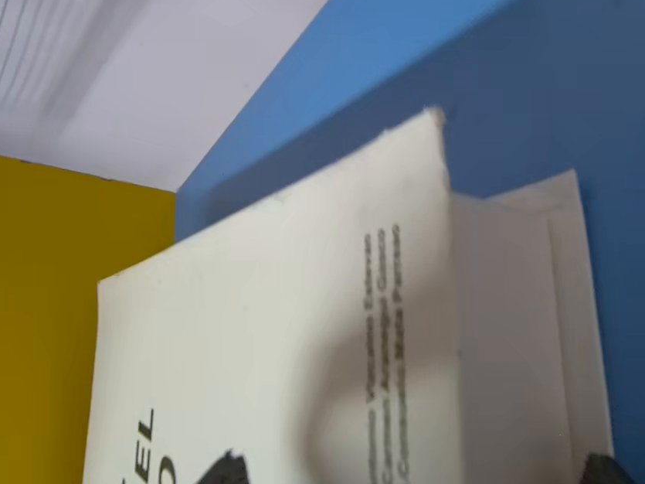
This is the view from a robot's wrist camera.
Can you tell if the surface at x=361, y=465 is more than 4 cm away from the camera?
Yes.
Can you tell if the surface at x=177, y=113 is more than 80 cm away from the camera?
No.
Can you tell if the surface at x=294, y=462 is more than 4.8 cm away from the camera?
Yes.
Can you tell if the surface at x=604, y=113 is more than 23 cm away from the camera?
No.
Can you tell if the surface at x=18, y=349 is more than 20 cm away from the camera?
Yes.
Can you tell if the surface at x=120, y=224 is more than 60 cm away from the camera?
No.
